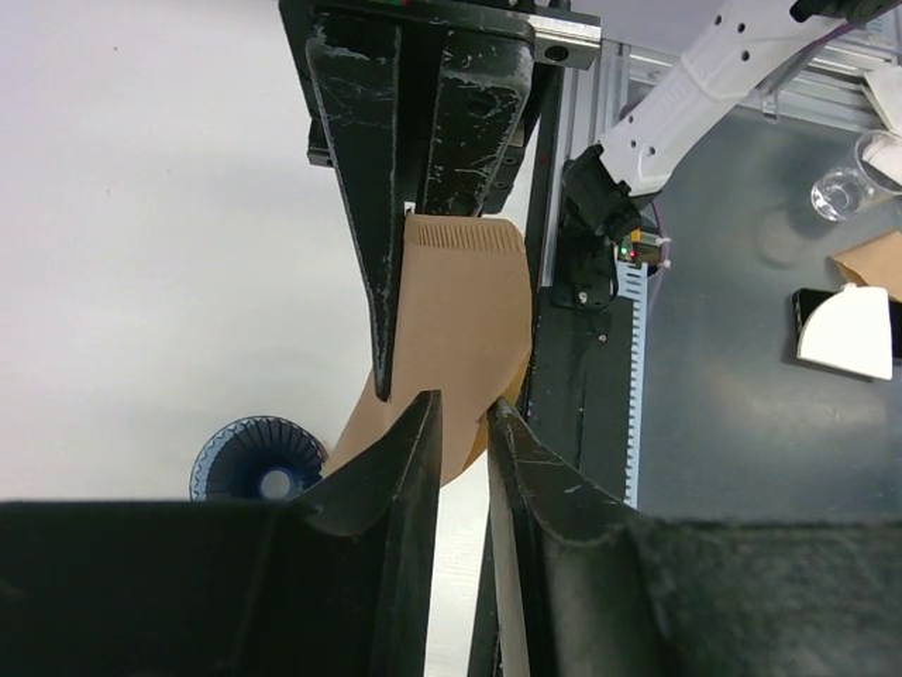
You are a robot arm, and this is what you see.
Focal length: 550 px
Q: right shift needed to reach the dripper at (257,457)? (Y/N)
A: N
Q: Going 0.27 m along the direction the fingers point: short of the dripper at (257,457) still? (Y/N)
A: N
